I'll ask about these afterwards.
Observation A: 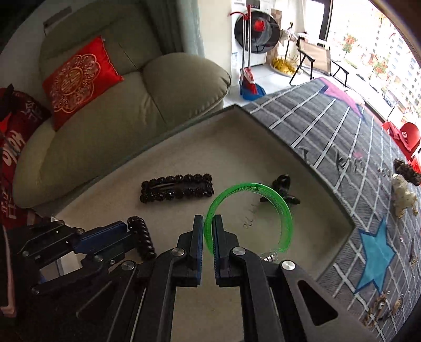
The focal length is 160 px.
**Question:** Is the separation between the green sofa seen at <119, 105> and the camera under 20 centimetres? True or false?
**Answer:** False

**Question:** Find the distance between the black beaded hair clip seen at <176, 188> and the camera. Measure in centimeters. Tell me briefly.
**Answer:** Looks like 16.7 centimetres.

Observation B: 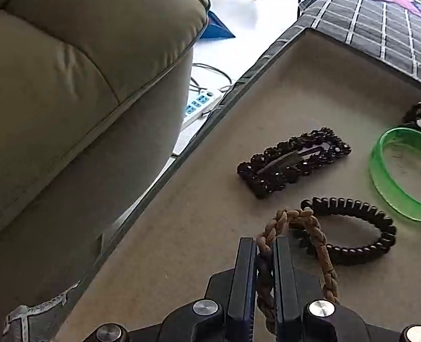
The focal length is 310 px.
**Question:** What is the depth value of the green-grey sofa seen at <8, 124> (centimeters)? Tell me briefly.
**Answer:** 32.9 centimetres, roughly.

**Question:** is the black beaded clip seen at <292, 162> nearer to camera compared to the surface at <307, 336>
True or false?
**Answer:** False

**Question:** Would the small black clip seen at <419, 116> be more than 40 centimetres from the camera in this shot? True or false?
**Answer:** False

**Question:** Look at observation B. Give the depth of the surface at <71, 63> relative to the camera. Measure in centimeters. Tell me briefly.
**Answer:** Around 37.3 centimetres.

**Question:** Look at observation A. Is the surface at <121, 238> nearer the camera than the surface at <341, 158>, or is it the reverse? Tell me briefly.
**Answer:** That's the surface at <121, 238>.

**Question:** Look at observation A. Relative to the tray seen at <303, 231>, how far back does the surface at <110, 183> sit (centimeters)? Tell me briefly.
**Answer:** Roughly 2.8 centimetres.

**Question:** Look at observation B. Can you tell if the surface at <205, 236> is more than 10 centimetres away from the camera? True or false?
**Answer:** True

